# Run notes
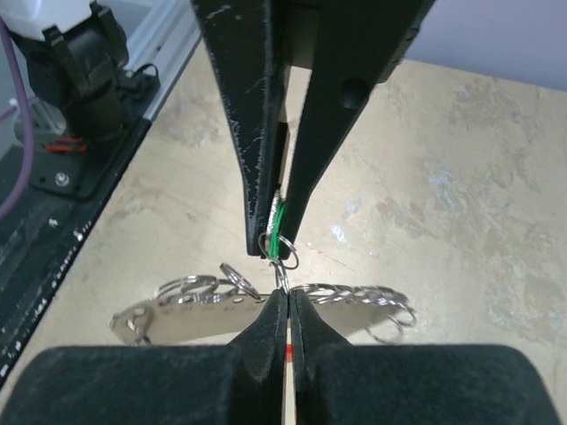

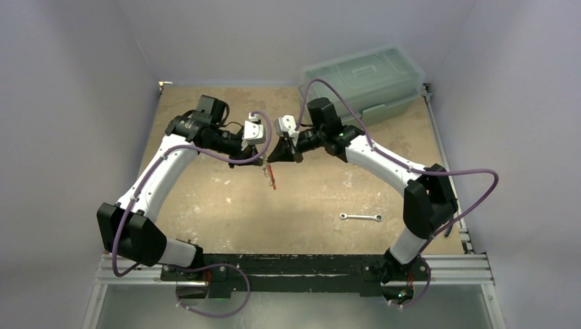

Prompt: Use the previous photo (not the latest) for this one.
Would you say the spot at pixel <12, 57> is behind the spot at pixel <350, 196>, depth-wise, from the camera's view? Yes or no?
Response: No.

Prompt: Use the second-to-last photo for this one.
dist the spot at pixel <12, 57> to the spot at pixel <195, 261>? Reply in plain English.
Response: The distance of the spot at pixel <12, 57> from the spot at pixel <195, 261> is about 244mm.

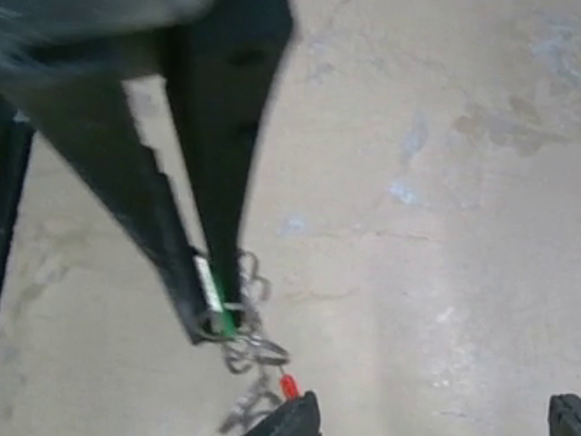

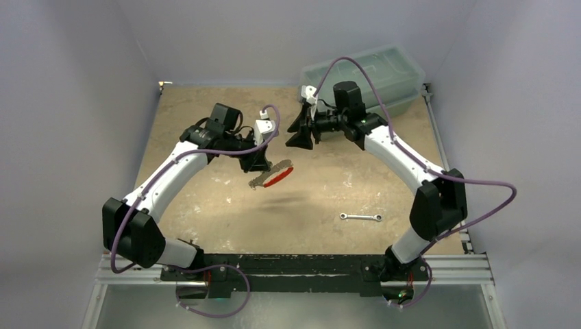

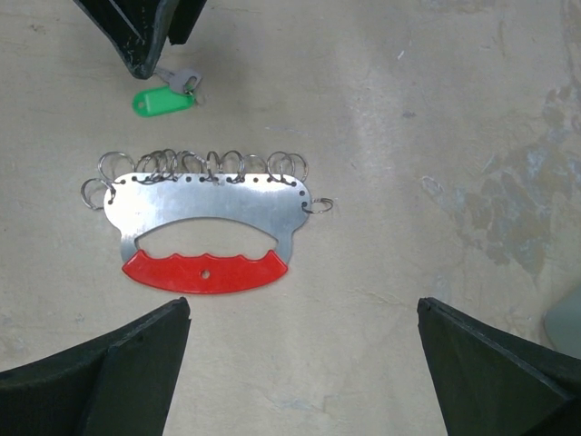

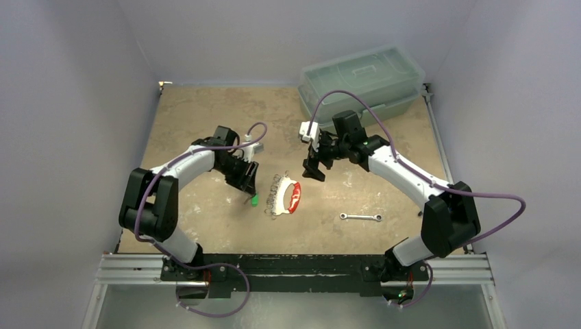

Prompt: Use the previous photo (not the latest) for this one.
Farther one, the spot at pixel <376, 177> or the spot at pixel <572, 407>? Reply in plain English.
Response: Depth comparison of the spot at pixel <376, 177> and the spot at pixel <572, 407>: the farther is the spot at pixel <376, 177>.

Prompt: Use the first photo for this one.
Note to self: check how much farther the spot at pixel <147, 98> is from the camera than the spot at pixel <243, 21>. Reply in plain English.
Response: The distance from the camera to the spot at pixel <147, 98> exceeds that to the spot at pixel <243, 21> by 405mm.

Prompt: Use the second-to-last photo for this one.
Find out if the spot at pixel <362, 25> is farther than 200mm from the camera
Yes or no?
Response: Yes.

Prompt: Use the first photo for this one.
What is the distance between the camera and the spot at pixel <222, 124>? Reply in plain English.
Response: The estimated depth of the spot at pixel <222, 124> from the camera is 490mm.

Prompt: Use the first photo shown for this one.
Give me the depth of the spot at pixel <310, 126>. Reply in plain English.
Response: The distance from the camera to the spot at pixel <310, 126> comes out to 109mm.

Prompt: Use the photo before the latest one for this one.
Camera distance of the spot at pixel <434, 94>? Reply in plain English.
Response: The distance from the camera to the spot at pixel <434, 94> is 319mm.

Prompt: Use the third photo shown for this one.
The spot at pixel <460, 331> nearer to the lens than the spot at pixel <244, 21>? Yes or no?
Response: No.

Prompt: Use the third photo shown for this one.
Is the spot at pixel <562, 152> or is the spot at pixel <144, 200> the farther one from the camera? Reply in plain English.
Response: Of the spot at pixel <562, 152> and the spot at pixel <144, 200>, the more distant from the viewpoint is the spot at pixel <562, 152>.

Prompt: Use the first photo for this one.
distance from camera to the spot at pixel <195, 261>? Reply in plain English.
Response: From the lens, the spot at pixel <195, 261> is about 389mm away.

